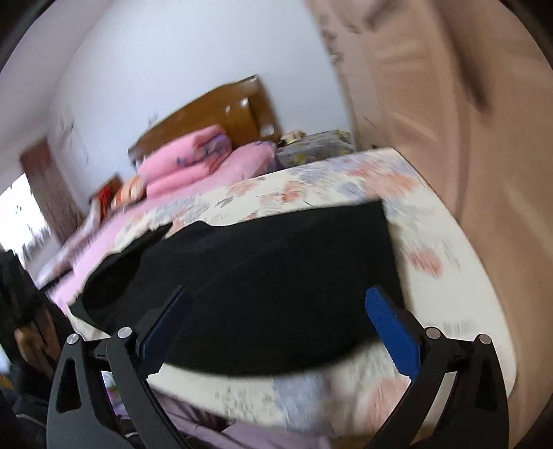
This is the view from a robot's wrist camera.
Could you check if the pants at <277, 276> is closer to the camera than 200 mm?

no

What distance separates the spot at <193, 228> from the camera in millimetres?

445 mm

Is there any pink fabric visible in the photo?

Yes, there is.

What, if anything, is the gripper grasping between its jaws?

Nothing; the jaws are open.

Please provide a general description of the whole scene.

The photo shows a bedroom viewed from above a bed covered with a pale floral sheet, on which a black garment is spread out. Folded pink bedding lies near a wooden headboard, and a tall light-brown surface stands along the right side. Two black gripper fingers are visible in the foreground.

